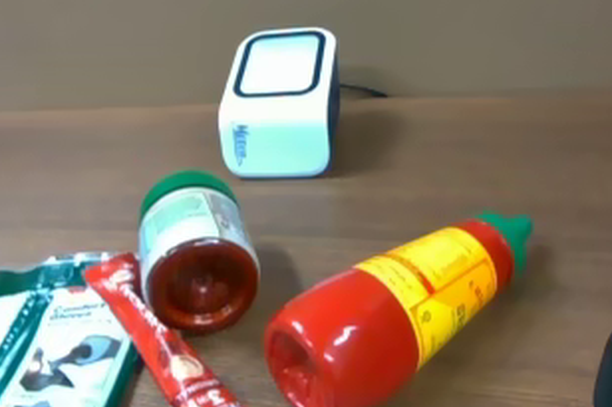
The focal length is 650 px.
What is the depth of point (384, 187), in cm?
48.4
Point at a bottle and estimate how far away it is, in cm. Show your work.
Pixel: (356, 334)
Edges: (374, 259), (435, 350)
Size in pixels = √((435 - 374)² + (350 - 259)²) = 110 px
Actual size ≈ 4.9 cm
Depth = focal length × actual size / size in pixels = 650 × 4.9 / 110 = 29.0 cm
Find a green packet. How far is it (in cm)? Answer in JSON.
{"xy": [50, 338], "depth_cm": 36.2}
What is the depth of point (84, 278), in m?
0.395
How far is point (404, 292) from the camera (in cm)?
29.8
